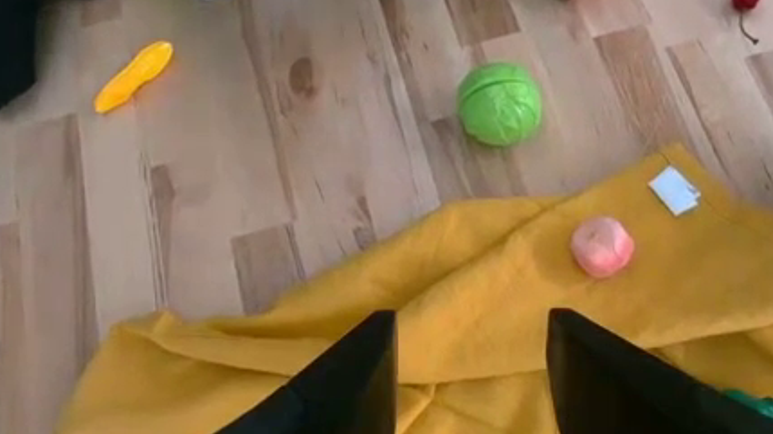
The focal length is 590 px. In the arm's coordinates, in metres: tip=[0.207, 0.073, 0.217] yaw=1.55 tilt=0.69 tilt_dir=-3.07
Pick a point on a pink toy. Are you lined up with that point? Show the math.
Pink toy: pixel (602, 245)
Where the gripper would land, going straight down: (477, 399)
Offset right in the picture ≈ 0.069 m
Offset up in the picture ≈ 0.077 m
Picture right, in the arm's axes = (cos(yaw), sin(yaw)) = (cos(1.55), sin(1.55)) = (0.021, 1.000)
Picture up, in the arm's axes = (-sin(yaw), cos(yaw)) = (-1.000, 0.021)
Move = offset right × picture right + offset up × picture up = 0.069 × (0.021, 1.000) + 0.077 × (-1.000, 0.021) = (-0.076, 0.071) m
Goal = tip + move = (0.207, 0.073) + (-0.076, 0.071) = (0.131, 0.144) m
Distance to move = √((-0.076)² + 0.071²) = 0.104 m
Lined up (within 0.02 m)? 0.104 ≥ 0.02, so no
